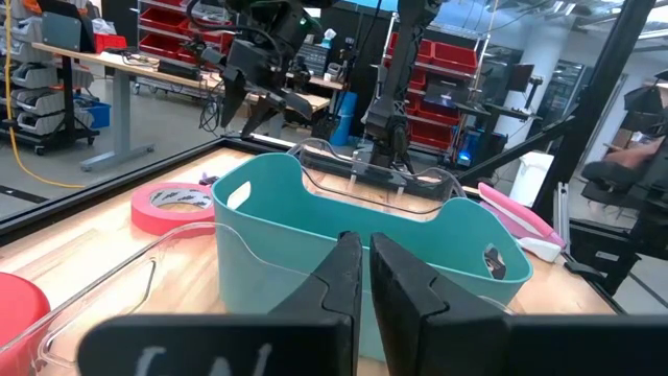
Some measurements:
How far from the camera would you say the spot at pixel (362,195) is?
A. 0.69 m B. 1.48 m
A
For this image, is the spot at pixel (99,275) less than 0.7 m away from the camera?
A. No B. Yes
B
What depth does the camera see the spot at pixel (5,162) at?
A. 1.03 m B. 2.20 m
B
